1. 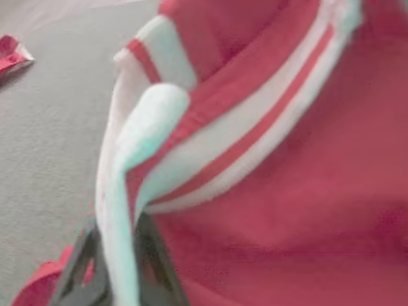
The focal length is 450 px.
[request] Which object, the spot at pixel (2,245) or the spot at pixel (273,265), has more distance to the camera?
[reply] The spot at pixel (2,245).
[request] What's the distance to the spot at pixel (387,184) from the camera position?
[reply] 14 centimeters.
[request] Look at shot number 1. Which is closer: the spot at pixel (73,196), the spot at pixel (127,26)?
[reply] The spot at pixel (73,196).
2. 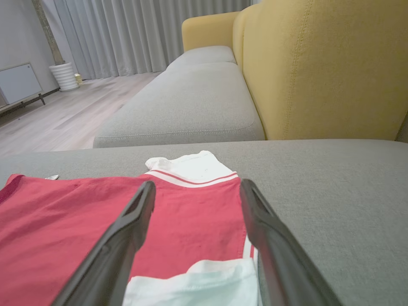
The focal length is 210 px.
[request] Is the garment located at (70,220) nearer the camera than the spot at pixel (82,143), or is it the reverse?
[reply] The garment located at (70,220).
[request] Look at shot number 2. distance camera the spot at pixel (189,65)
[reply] 155 centimeters.
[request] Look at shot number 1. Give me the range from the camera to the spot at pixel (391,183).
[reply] 13 centimeters.
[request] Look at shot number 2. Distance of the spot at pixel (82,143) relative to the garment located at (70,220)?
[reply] 137 centimeters.
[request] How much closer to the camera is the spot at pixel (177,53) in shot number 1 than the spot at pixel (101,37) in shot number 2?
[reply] 339 centimeters.
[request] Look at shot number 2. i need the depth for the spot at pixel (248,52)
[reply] 113 centimeters.
